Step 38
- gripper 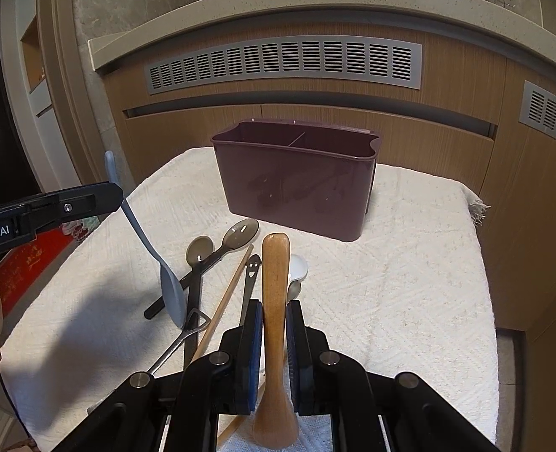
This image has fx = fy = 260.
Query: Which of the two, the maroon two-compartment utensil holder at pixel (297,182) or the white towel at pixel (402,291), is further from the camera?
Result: maroon two-compartment utensil holder
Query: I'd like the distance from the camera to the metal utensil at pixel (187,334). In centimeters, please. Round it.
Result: 21
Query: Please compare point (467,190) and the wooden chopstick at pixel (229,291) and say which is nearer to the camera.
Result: wooden chopstick at pixel (229,291)
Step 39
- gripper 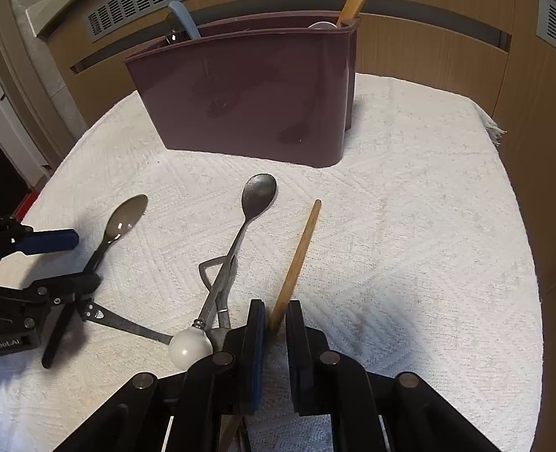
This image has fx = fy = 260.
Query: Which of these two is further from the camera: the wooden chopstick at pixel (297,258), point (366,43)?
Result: point (366,43)
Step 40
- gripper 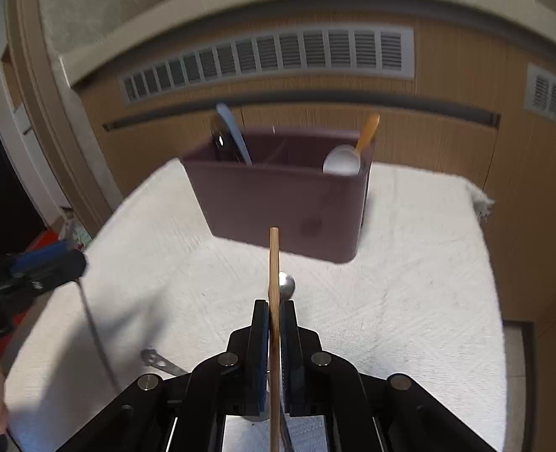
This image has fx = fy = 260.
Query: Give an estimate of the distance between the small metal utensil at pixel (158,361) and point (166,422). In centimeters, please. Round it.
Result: 18
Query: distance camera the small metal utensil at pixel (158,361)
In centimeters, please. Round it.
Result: 20
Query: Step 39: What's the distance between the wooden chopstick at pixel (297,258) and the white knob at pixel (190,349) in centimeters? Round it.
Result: 8
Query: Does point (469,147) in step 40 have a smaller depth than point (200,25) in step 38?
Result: Yes
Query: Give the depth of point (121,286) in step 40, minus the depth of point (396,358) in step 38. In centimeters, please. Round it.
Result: 9
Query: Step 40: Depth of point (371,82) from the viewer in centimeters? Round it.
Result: 33
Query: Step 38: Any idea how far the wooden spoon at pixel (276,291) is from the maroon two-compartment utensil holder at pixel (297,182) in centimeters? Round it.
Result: 18
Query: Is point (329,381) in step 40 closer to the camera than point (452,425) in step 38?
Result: No
